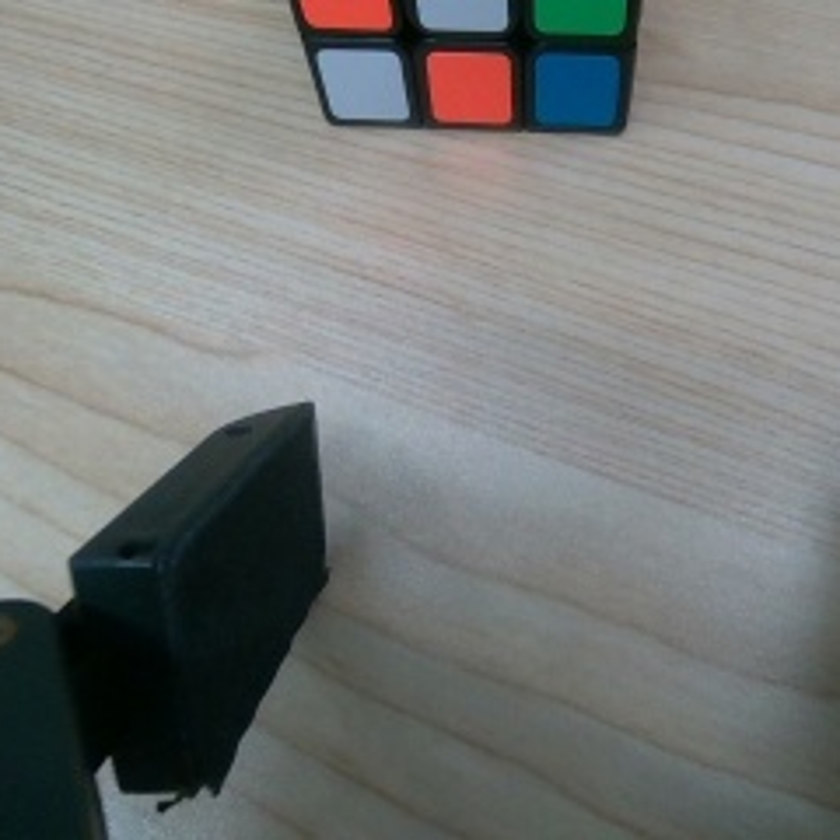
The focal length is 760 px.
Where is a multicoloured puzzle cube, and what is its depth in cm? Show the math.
Location: (512, 64)
Endpoints: (309, 66), (631, 66)
Apparent size = 631 - 309 = 322 px
True size ≈ 5.4 cm
Depth = focal length * true size / apparent size = 760 * 5.4 / 322 = 12.7 cm
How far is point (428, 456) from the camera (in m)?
0.109
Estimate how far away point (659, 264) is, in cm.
12.5
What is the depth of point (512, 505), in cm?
10.6
